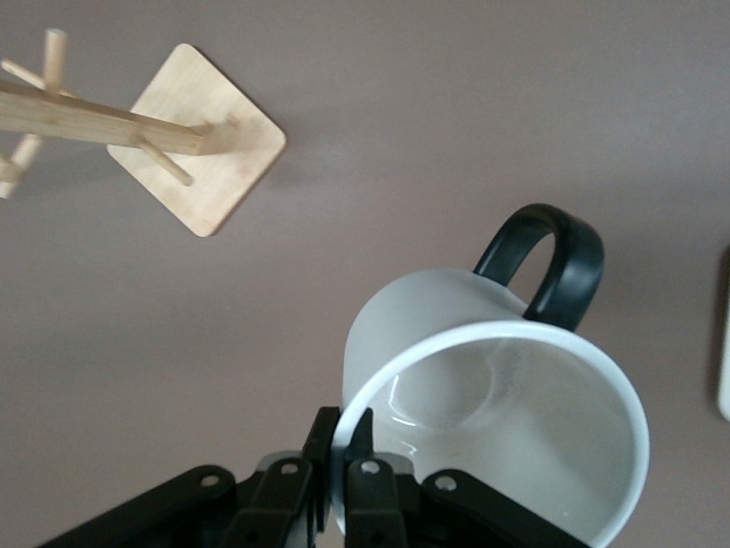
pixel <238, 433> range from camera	59.5 cm
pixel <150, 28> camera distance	51.0 cm
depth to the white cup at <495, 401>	20.4 cm
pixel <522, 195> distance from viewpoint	49.8 cm
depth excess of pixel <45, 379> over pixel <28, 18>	8.9 cm
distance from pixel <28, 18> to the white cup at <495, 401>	64.9 cm
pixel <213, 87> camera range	50.4 cm
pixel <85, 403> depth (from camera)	61.4 cm
